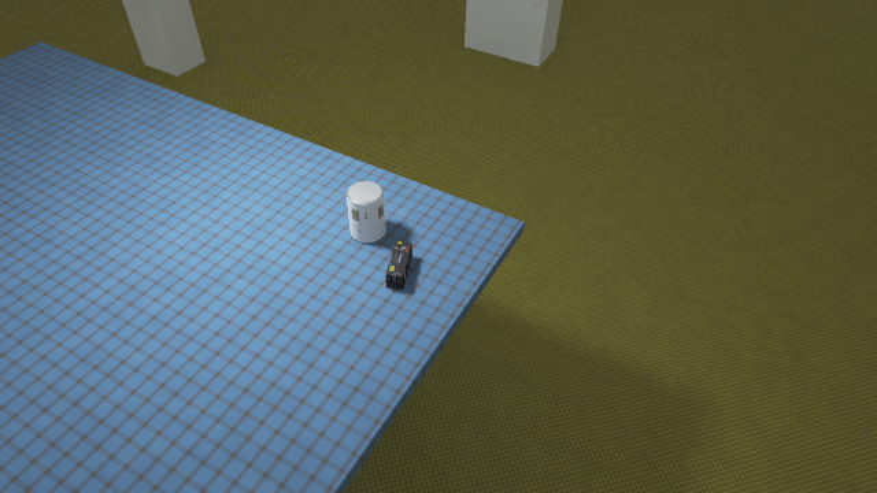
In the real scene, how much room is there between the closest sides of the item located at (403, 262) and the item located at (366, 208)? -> 5.3 cm
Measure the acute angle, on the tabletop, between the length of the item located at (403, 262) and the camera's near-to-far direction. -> 8 deg
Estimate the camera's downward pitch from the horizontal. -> 44 deg
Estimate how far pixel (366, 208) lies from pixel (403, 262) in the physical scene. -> 12.8 cm
